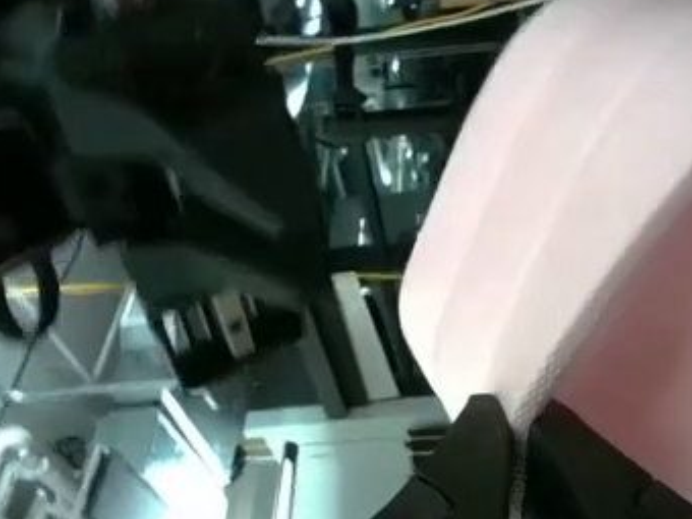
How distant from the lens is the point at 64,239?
0.757 ft

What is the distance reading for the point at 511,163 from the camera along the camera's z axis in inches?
4.89

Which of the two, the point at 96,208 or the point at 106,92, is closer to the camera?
the point at 106,92

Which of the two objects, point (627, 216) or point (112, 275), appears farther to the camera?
point (112, 275)

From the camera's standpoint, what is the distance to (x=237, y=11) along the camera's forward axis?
0.200 meters

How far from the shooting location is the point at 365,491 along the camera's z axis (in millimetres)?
4477

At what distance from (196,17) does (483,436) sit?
15.6cm

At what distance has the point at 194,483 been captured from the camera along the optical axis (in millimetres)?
3914

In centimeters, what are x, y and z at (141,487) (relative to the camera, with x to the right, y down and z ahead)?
(-103.5, 117.8, 350.0)

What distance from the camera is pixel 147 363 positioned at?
3.826 meters

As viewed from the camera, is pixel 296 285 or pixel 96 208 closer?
pixel 296 285

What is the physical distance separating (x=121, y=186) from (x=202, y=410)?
4.021 meters

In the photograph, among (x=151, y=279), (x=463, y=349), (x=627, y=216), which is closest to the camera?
(x=627, y=216)

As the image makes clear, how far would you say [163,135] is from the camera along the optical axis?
0.180m

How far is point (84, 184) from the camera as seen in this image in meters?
0.227

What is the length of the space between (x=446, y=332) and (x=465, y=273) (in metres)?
0.012

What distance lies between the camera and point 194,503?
386.4 centimetres

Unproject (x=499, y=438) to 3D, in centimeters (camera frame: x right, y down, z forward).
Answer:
(1.9, 2.3, 8.0)

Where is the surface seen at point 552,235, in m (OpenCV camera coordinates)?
(0.034, -0.004, 0.104)

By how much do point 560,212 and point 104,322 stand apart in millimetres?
3958

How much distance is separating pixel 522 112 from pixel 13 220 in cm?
16.4

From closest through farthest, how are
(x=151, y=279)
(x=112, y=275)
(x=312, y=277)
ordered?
1. (x=312, y=277)
2. (x=151, y=279)
3. (x=112, y=275)

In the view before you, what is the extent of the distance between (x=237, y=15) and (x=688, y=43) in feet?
0.449
